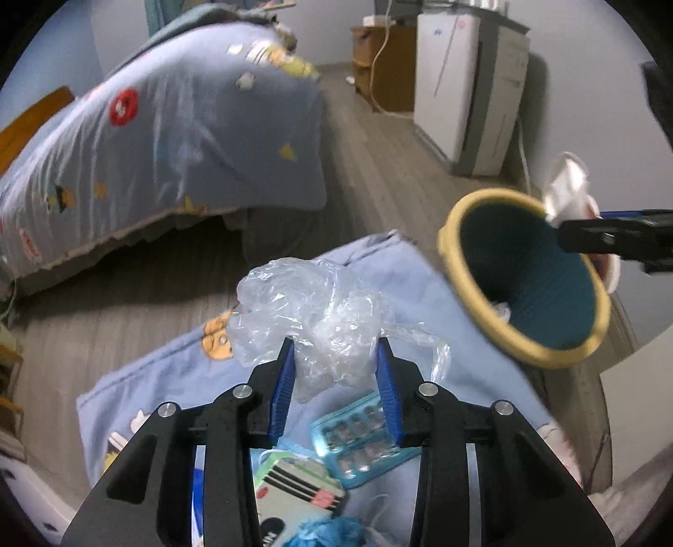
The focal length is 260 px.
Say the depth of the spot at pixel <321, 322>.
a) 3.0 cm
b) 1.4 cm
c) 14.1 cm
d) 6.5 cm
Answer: c
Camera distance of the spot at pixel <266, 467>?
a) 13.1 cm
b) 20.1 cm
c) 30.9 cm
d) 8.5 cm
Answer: a
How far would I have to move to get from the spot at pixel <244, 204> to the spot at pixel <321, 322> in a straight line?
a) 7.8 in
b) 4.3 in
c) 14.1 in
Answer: c
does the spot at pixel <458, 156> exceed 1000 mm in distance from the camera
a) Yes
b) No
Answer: b
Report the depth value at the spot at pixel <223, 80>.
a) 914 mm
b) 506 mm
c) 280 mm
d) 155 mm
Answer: c
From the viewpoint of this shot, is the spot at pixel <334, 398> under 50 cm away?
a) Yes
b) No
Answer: a
